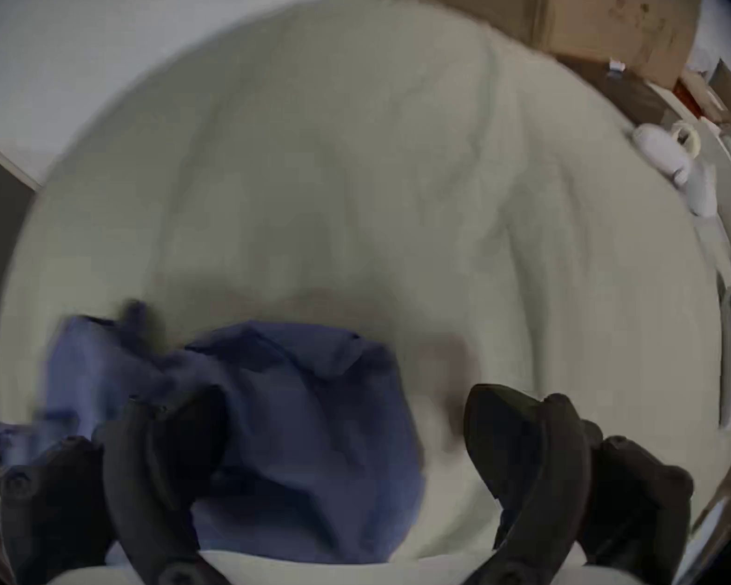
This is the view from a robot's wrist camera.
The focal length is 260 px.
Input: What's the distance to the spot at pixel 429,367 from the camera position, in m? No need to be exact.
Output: 0.10 meters.
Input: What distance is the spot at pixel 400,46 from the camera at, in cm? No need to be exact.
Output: Its depth is about 18 centimeters.
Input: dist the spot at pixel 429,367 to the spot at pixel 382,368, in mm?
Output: 19 millimeters
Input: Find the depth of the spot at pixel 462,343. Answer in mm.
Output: Around 103 millimeters.
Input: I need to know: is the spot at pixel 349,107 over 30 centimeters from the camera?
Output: no
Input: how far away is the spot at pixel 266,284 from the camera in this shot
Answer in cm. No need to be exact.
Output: Looks like 12 centimeters.
